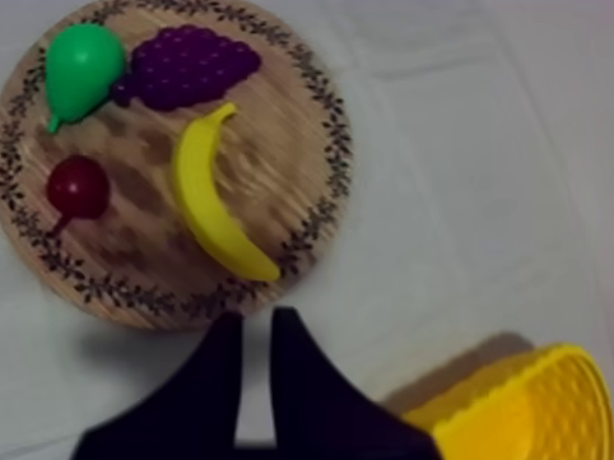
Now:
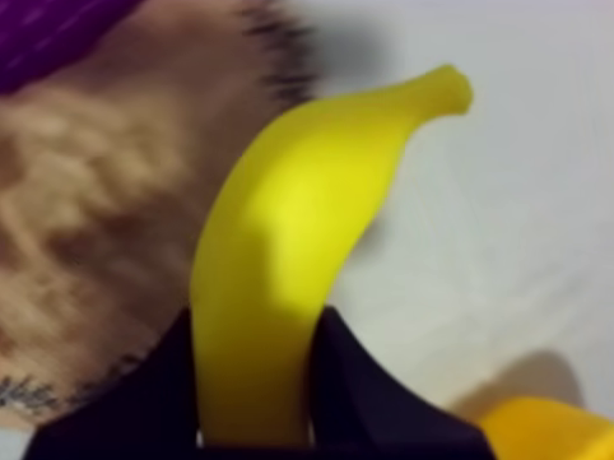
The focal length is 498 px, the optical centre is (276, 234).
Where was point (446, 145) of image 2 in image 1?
[424, 173]
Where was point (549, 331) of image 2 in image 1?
[509, 310]
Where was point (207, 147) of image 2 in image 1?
[286, 156]
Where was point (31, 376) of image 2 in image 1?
[157, 287]
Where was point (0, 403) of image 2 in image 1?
[129, 304]
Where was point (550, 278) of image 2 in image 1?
[504, 269]
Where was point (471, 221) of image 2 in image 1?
[444, 222]
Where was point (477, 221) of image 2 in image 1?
[447, 222]
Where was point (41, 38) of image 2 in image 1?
[206, 75]
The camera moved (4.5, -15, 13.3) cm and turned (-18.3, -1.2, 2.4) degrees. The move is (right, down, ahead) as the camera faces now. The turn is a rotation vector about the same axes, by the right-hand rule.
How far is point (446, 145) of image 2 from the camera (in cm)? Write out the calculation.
In image 1: (424, 173)
Lens distortion: too large to triangulate
Depth ≈ 27.1 cm
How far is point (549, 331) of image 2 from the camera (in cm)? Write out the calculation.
In image 1: (509, 310)
Lens distortion: too large to triangulate
Depth ≈ 31.3 cm
